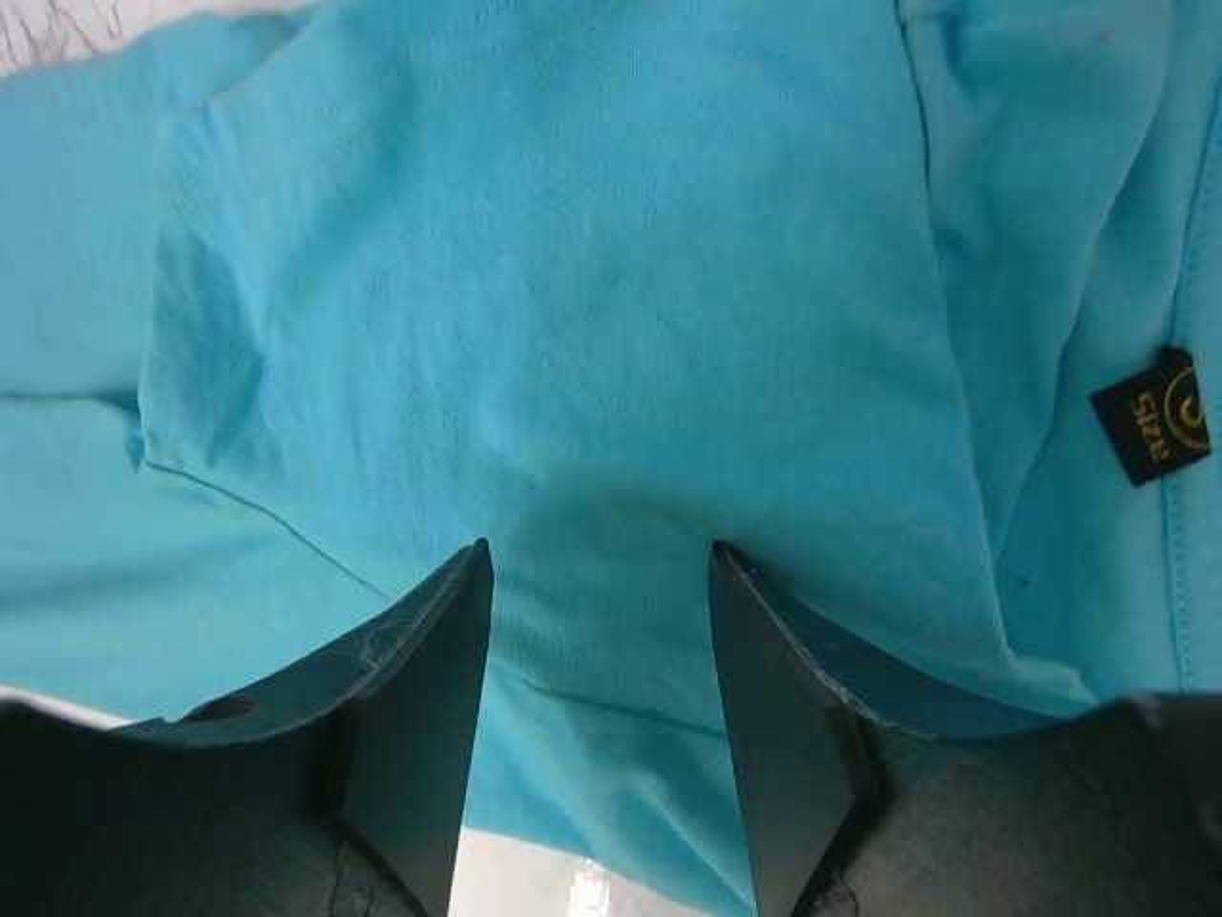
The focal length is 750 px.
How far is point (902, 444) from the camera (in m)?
0.130
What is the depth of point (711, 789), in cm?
15.9
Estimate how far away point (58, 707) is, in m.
0.255
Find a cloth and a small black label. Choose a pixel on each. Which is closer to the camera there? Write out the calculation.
Cloth: pixel (600, 287), depth: about 14.3 cm
Small black label: pixel (1152, 415), depth: about 12.1 cm
Depths: 12.1 < 14.3
Closer to the camera: small black label
